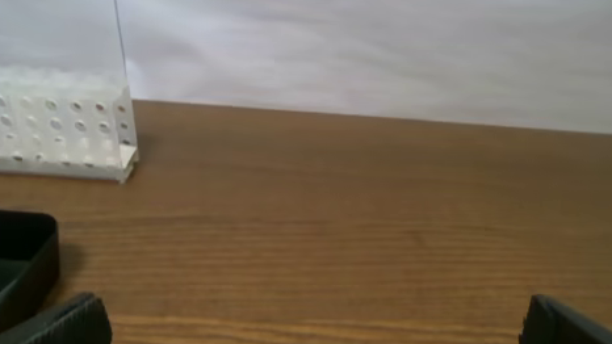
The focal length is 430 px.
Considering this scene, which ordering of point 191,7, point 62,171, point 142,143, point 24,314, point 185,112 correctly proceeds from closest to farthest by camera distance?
point 24,314 < point 62,171 < point 142,143 < point 191,7 < point 185,112

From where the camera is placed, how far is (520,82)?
2.058 ft

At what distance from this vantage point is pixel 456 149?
0.580 m

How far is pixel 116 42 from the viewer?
575mm

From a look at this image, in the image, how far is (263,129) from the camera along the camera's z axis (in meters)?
0.575

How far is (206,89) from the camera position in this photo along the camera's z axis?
0.615 m

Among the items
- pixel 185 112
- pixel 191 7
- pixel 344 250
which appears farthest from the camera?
pixel 185 112

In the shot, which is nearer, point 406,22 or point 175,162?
point 175,162

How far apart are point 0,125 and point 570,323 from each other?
48.0cm

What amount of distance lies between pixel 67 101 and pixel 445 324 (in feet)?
1.246

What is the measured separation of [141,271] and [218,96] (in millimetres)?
338

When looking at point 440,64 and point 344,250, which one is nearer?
point 344,250

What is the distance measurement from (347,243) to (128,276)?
186 millimetres

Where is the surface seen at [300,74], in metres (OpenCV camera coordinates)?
(-0.008, -0.137, 0.610)

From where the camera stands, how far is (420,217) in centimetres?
43.8

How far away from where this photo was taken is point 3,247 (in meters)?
0.326

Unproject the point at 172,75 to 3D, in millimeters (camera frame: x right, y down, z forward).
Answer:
(-183, -133, 602)

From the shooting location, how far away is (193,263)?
13.84 inches

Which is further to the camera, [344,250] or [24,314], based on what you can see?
[344,250]

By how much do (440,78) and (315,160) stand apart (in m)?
0.242

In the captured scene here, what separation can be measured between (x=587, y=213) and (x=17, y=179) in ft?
1.992

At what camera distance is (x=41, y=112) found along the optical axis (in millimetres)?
404

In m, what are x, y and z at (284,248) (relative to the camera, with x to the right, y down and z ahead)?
(-0.019, 0.068, 0.376)
